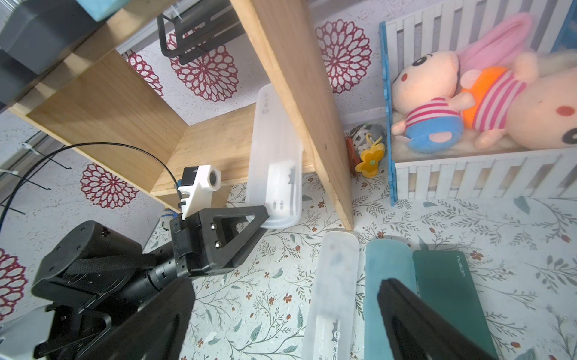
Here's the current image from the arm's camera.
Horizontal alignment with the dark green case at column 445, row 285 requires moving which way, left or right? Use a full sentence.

With respect to the fingers, the dark green case at column 445, row 285 is located on the right.

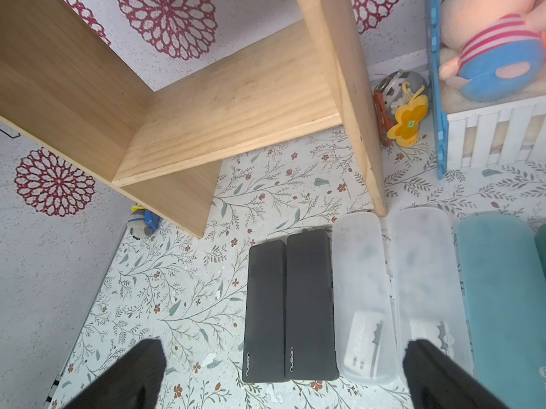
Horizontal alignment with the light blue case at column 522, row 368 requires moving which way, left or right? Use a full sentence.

With respect to the fingers, the light blue case at column 522, row 368 is located on the right.

